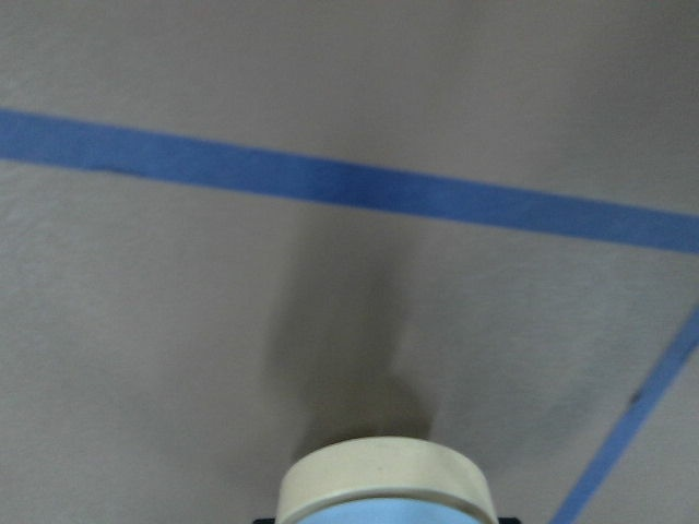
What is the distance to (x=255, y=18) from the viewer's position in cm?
13.0

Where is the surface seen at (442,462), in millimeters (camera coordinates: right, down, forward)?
(27, 57, 147)

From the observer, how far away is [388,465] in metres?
0.142

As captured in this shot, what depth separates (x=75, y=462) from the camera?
18.7 cm

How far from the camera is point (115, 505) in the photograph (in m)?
0.196

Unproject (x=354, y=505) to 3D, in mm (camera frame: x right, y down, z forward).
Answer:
(1, 65, 135)

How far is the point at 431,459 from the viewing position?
0.146 metres

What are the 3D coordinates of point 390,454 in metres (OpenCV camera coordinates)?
(0.012, 0.055, 0.145)

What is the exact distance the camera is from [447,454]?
0.150 m

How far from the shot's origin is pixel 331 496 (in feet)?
0.454

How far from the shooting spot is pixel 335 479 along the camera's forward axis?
0.141 m

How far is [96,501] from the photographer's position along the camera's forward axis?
0.194 metres
